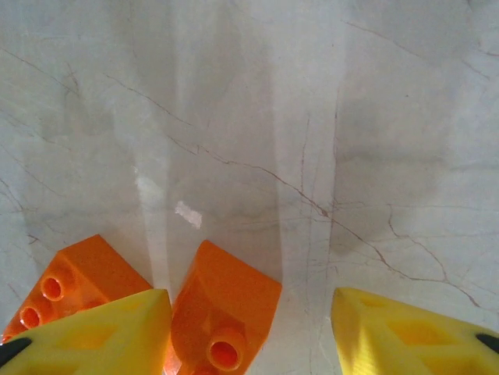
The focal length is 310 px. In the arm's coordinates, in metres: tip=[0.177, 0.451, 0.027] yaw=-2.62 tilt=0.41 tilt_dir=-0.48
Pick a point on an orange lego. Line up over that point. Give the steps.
Orange lego: at (226, 309)
Going straight down, the gripper lands at: (250, 304)
Gap right in the image ≈ -0.004 m
Gap up in the image ≈ 0.002 m
Image right, in the arm's axes = (cos(yaw), sin(yaw)) = (cos(-2.62), sin(-2.62)) = (-0.867, -0.498)
Image up, in the arm's axes = (-sin(yaw), cos(yaw)) = (0.498, -0.867)
Move = gap right × image right + gap up × image up = -0.004 × (-0.867, -0.498) + 0.002 × (0.498, -0.867) = (0.004, 0.000) m
Goal = tip + move = (0.177, 0.451) + (0.004, 0.000) = (0.181, 0.451) m
Distance to move = √(0.004² + 0.000²) = 0.004 m
Lined up to begin with (within 0.02 m)? 0.004 < 0.02, so yes
